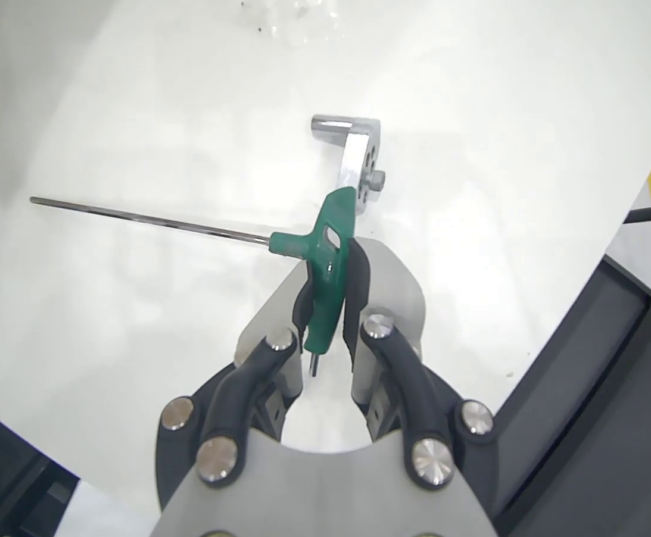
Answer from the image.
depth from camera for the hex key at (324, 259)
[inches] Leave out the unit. 4.8
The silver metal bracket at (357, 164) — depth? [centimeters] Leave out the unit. 12.1
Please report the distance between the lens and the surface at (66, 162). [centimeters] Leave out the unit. 15.4
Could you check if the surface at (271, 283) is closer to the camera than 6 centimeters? No.
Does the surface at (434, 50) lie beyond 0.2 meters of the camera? No.
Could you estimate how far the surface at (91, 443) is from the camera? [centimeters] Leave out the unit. 17.4
